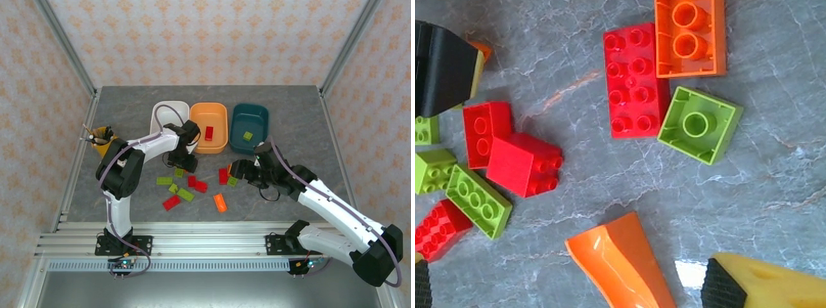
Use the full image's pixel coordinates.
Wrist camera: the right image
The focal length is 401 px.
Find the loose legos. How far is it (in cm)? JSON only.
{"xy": [637, 93], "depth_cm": 22.5}
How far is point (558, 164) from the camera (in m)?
0.278
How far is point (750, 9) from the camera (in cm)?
20.8
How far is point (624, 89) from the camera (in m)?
0.232
